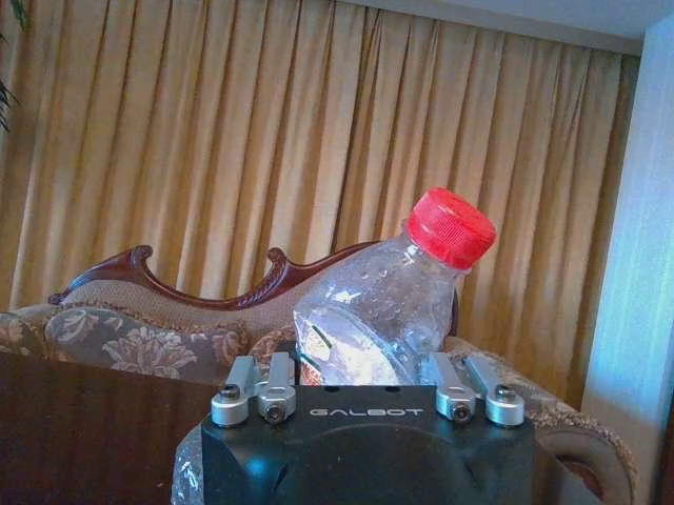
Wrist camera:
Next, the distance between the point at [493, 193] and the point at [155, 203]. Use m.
about 1.89 meters

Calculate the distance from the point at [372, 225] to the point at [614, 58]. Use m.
about 1.70 meters

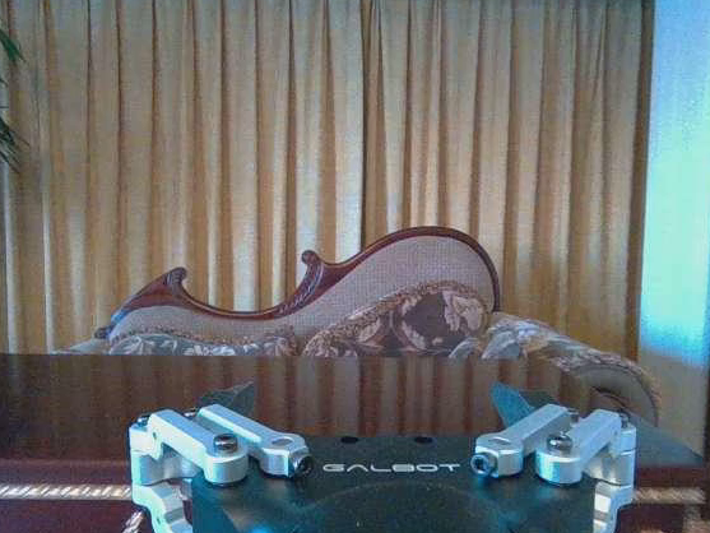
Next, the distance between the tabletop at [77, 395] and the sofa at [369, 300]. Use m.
about 1.42 meters

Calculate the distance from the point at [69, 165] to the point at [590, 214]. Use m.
about 2.80 meters

